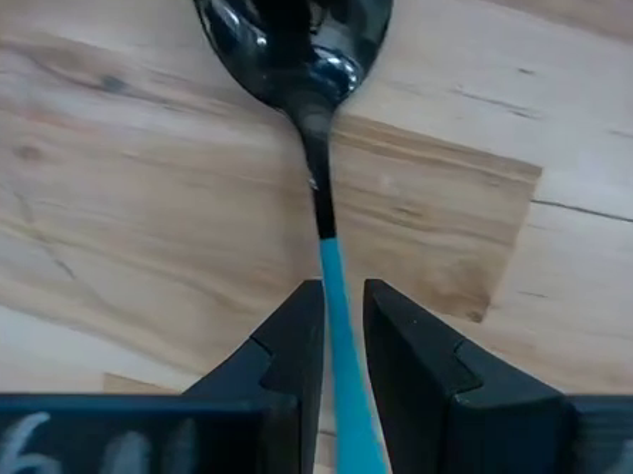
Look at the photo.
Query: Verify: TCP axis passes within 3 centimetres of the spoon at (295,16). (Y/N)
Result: N
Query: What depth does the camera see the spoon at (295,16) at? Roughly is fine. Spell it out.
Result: Ten centimetres
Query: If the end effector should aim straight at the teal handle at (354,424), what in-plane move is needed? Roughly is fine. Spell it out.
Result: Zero centimetres right and four centimetres down
